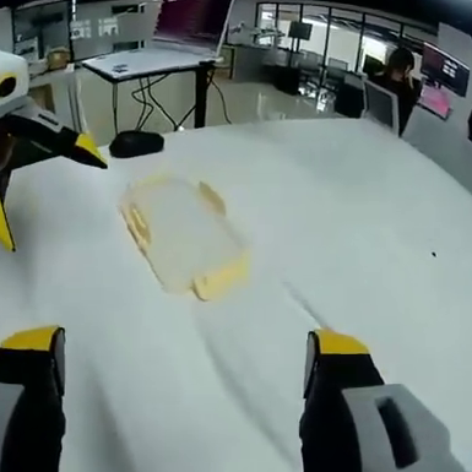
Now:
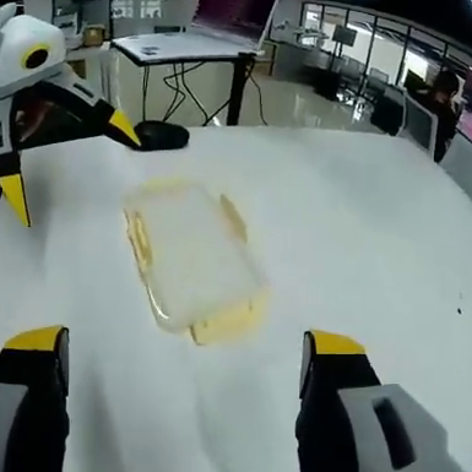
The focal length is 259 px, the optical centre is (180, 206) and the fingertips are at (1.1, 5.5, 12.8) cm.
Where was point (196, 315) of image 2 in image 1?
[194, 278]
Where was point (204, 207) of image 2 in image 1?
[187, 194]
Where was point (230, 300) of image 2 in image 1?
[220, 263]
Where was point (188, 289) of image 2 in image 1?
[183, 259]
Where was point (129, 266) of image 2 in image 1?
[131, 248]
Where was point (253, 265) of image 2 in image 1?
[234, 233]
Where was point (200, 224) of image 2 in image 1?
[186, 208]
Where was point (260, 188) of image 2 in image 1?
[236, 176]
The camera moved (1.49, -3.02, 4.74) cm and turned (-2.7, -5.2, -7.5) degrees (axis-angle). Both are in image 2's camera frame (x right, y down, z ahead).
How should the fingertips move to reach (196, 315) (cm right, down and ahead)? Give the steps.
Match in image 1: (194, 278)
Lens distortion: too large to triangulate
Depth by eye ≈ 20.5 cm
Right of the camera ≈ 1.4 cm
Down from the camera ≈ 9.2 cm
From the fingertips = (right, down, depth) - fingertips = (1.4, 9.2, 20.5) - (1.1, 5.5, 12.8) = (0.3, 3.7, 7.7) cm
Would the fingertips close on that exact spot? no
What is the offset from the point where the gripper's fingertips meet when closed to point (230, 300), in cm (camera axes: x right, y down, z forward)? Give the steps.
Match in image 1: (220, 263)
Lens distortion: too large to triangulate
Depth by eye ≈ 21.8 cm
Right of the camera ≈ 4.5 cm
Down from the camera ≈ 8.4 cm
From the fingertips = (right, down, depth) - fingertips = (4.5, 8.4, 21.8) - (1.1, 5.5, 12.8) = (3.4, 2.9, 9.0) cm
Would the fingertips close on that exact spot? no
